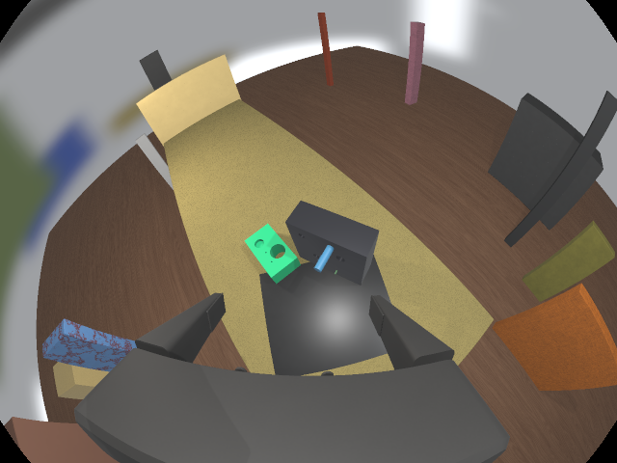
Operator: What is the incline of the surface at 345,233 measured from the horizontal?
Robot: 0 degrees.
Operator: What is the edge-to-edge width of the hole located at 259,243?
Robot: 3 cm.
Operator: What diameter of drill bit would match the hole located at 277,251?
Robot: 4 cm.
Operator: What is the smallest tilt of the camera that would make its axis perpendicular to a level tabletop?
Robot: 32 degrees.
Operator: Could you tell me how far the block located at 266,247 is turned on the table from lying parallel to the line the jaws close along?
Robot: 51 degrees.
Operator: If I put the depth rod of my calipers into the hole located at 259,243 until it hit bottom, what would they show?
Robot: 1 cm.
